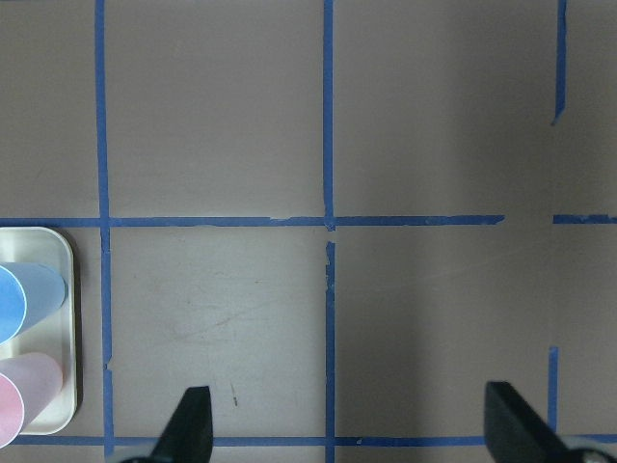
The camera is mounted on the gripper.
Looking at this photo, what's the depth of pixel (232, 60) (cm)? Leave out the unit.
47.0
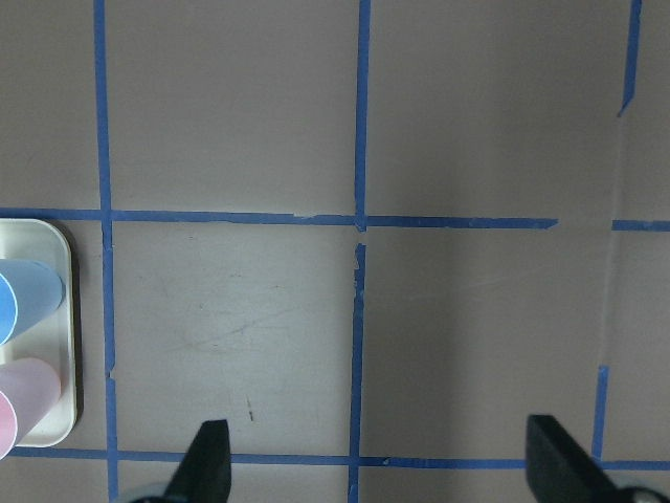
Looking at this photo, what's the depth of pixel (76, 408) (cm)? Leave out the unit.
47.3
